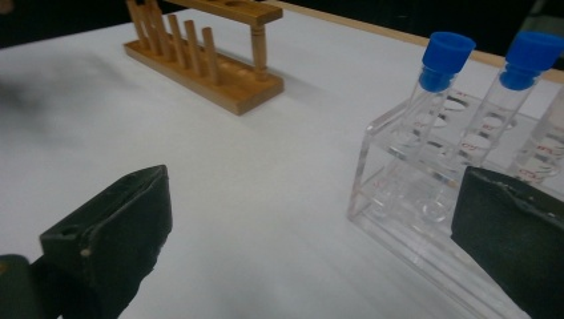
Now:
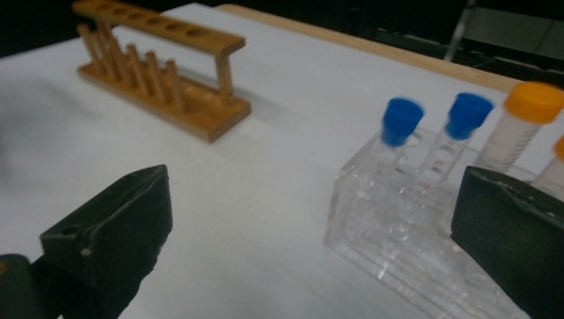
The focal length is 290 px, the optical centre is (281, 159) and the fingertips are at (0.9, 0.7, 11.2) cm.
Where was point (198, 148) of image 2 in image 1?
[227, 119]
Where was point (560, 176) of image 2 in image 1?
out of view
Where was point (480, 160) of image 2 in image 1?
[541, 127]
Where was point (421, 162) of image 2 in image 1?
[465, 126]
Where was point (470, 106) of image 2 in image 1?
[535, 41]
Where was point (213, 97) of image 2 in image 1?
[247, 73]
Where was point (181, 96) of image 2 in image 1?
[216, 69]
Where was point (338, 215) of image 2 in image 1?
[363, 186]
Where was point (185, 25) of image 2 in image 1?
out of view
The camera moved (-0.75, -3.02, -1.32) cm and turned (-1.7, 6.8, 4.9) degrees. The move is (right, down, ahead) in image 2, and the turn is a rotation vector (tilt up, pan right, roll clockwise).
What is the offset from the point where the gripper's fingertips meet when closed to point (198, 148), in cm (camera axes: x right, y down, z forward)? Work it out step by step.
In image 1: (227, 119)
Lens distortion: small
With the camera's turn undone = (227, 119) rotated by (1.7, -6.8, -4.9) degrees = (186, 115)
Parallax in y = 115 - 148 = -33 px
Pixels from centre = 115 - 159 = -44 px
Depth = (focal length * move down - pixels from centre * move ahead) / parallax = (290 * (-3.02) - (-44) * (-1.32)) / (-33) = (-875.8 - 58.08) / (-33) = -933.88 / (-33) = 28.3 cm
Right of the camera = (x - centre x) * depth / focal length = (198 - 281) * 28.3 / 290 = -8.1 cm
Down from the camera = (y - centre y) * depth / focal length = (148 - 159) * 28.3 / 290 = -1.1 cm
From the fingertips = (right, down, depth) - fingertips = (-8.1, -1.1, 28.3) - (0.9, 0.7, 11.2) = (-9.0, -1.8, 17.1) cm
Is that point where the fingertips would close? no
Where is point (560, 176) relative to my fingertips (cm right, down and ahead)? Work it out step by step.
In image 1: out of view, so can't triangulate
Depth ~ 11.8 cm
Right of the camera = (x - centre x) * depth / focal length = (560 - 281) * 11.8 / 290 = 11.4 cm
Down from the camera = (y - centre y) * depth / focal length = (176 - 159) * 11.8 / 290 = 0.7 cm
From the fingertips = (right, down, depth) - fingertips = (11.4, 0.7, 11.8) - (0.9, 0.7, 11.2) = (10.5, 0.0, 0.6) cm
Is that point where the fingertips would close? no
